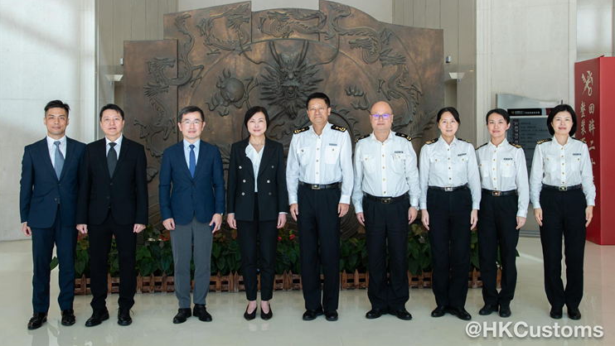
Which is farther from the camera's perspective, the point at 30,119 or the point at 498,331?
the point at 30,119

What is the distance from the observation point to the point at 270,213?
3286mm

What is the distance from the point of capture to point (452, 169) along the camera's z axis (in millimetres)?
3311

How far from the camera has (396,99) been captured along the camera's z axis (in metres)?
4.89

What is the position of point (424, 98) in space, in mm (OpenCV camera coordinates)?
(1271, -804, 4920)

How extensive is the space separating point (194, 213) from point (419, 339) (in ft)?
5.79

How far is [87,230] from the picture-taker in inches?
130

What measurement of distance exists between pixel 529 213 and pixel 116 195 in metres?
6.06

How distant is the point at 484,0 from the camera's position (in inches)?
261

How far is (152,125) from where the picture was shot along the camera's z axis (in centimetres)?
467

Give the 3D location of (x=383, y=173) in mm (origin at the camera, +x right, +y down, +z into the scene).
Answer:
(549, 3, 3290)

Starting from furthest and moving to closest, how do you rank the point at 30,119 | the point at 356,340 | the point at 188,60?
the point at 30,119
the point at 188,60
the point at 356,340

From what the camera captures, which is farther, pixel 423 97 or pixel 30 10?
pixel 30 10

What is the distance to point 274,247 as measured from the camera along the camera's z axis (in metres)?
3.37

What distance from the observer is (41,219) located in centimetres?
315

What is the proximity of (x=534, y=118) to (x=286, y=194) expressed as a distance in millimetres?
4661

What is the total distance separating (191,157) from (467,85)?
5061mm

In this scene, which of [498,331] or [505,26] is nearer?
[498,331]

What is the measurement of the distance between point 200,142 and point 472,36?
5.03m

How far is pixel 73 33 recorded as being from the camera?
6.67 m

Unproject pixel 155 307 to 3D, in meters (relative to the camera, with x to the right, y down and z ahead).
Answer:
(-1.22, 1.08, 3.64)

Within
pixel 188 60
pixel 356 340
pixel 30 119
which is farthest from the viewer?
pixel 30 119

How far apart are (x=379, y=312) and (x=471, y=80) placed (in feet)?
15.2
